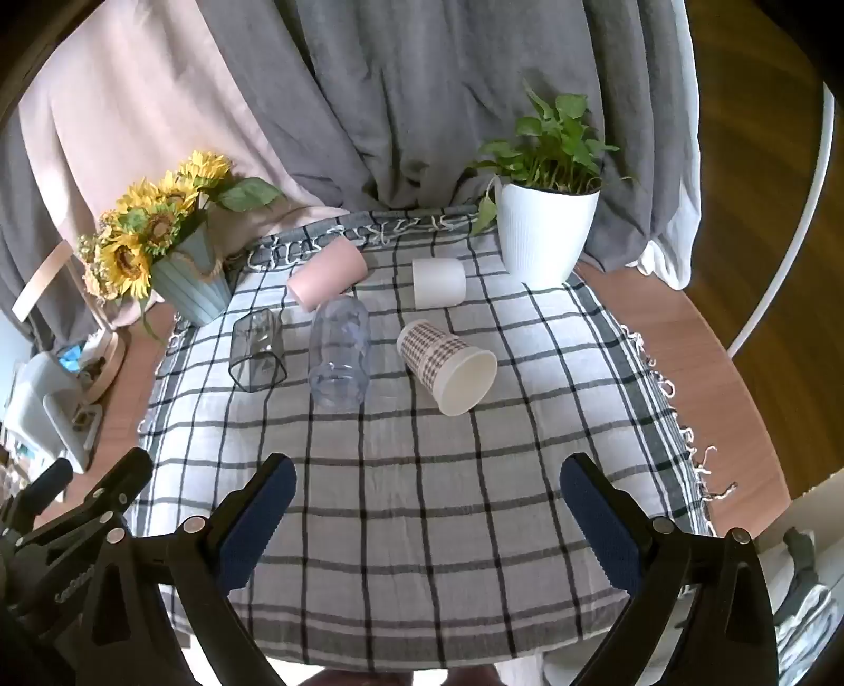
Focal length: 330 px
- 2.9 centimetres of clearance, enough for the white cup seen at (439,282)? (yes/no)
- no
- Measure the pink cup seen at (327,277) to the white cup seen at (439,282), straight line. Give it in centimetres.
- 15.8 centimetres
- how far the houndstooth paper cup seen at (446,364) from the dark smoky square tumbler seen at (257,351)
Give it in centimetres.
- 21.7 centimetres
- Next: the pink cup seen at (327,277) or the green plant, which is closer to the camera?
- the green plant
